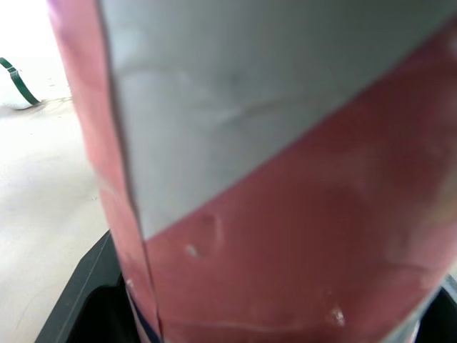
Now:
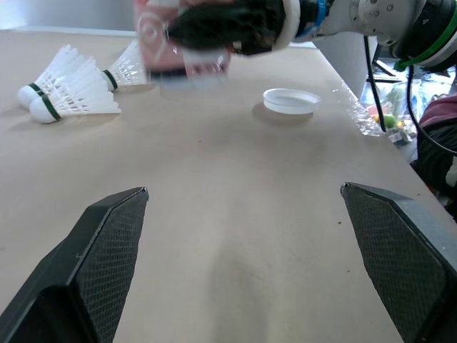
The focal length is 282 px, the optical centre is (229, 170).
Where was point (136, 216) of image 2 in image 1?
on the gripper
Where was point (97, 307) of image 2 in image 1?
on the gripper
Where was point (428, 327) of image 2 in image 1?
on the gripper
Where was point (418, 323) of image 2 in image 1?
on the gripper
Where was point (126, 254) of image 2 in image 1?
on the gripper
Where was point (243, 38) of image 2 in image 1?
out of view
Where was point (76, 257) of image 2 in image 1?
on the gripper
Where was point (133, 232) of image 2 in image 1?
on the gripper
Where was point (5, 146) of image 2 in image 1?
out of view
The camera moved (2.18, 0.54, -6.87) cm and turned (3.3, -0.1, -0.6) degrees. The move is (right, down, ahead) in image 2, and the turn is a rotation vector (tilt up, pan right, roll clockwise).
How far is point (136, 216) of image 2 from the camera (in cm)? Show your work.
Same point in image 1: it moves with the camera, so can't triangulate
Depth ≈ 9.1 cm
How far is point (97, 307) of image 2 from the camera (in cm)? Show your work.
Same point in image 1: it moves with the camera, so can't triangulate
Depth ≈ 6.3 cm
